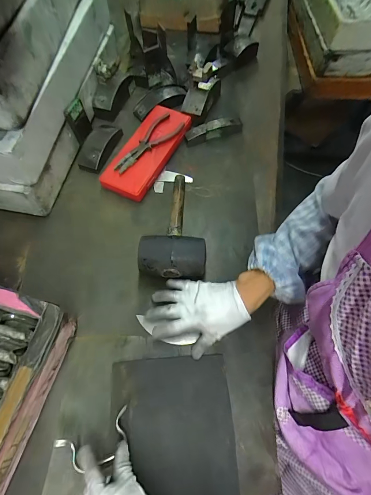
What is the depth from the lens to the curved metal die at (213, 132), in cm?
66.8
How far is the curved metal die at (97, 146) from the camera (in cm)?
65.4
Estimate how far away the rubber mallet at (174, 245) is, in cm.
54.6
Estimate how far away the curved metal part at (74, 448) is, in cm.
39.4
